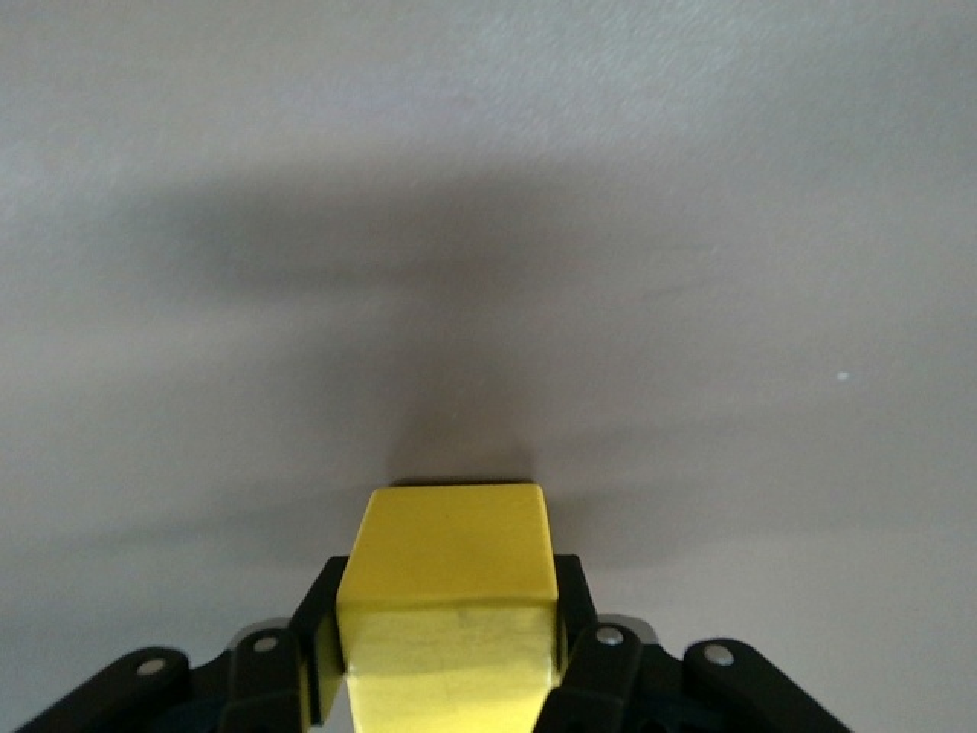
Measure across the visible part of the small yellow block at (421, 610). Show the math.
Real size ≈ 4.5 cm
Endpoints: (336, 614), (556, 606)
Size in pixels = √((556 − 336)² + (614 − 606)²) = 220 px
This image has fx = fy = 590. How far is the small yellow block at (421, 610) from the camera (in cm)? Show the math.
Depth = focal length × real size / size in pixels = 590 × 4.5 / 220 = 12.1 cm
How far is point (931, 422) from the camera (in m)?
0.159
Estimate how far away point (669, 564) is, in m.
0.177
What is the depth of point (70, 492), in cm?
17.1
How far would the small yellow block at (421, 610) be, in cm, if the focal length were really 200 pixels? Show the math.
Depth = focal length × real size / size in pixels = 200 × 4.5 / 220 = 4.1 cm
